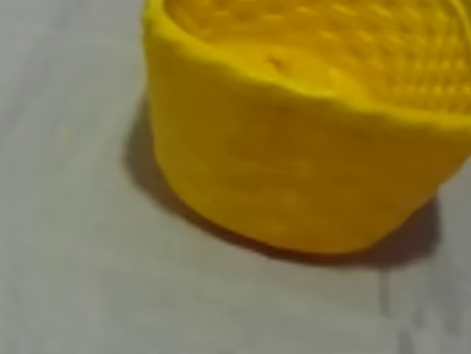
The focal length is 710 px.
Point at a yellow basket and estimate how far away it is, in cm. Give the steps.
Pixel: (314, 163)
Endpoints: (145, 4), (463, 163)
Apparent size = sqrt((463 - 145)^2 + (163 - 4)^2) = 356 px
Real size: about 15.9 cm
Depth = focal length * real size / apparent size = 710 * 15.9 / 356 = 31.7 cm
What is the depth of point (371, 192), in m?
0.318
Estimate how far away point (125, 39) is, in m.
0.459
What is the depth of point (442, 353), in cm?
34.4
